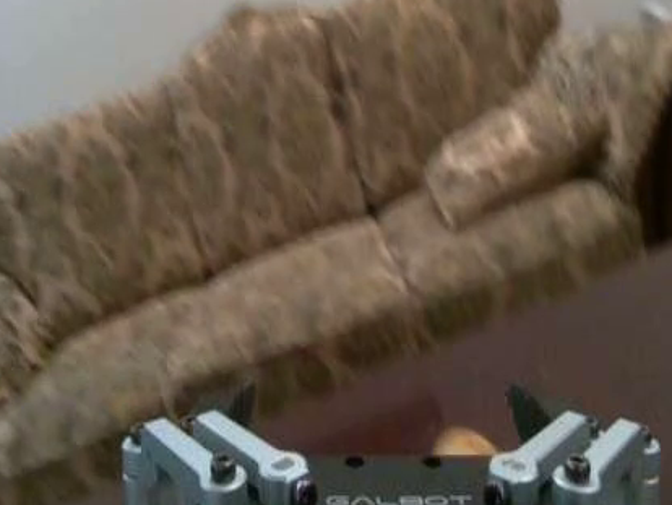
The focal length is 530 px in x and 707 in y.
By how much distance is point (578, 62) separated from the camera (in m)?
1.442

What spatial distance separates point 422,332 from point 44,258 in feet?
4.125

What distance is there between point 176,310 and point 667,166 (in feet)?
4.289

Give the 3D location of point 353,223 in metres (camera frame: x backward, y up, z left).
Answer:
(-1.699, 0.072, -0.056)

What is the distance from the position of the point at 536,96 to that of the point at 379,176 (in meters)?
0.514

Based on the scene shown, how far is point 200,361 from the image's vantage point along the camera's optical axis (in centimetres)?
121.1

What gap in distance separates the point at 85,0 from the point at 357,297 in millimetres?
1418

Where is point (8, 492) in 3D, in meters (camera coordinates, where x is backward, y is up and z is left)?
(-1.200, -0.398, 0.724)

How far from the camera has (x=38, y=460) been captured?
1195mm

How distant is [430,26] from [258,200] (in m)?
0.701

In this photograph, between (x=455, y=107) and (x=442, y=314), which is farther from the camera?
(x=455, y=107)

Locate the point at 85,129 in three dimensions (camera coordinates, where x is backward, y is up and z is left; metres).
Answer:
(-1.725, 0.303, 0.816)

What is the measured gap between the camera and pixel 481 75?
1.680m

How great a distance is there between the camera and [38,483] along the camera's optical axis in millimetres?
1195

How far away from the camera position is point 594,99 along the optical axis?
1.297 metres

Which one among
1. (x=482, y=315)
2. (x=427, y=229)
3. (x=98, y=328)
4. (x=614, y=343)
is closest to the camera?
(x=614, y=343)

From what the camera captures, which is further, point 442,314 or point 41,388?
point 41,388

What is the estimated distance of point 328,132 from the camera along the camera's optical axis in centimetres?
172.1

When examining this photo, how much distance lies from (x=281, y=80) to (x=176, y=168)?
40.6 centimetres

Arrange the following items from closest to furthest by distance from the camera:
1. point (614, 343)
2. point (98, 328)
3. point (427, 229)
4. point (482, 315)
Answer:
point (614, 343)
point (482, 315)
point (427, 229)
point (98, 328)

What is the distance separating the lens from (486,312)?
1.155m

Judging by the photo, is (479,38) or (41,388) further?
(479,38)

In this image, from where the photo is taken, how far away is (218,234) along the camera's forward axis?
5.635ft
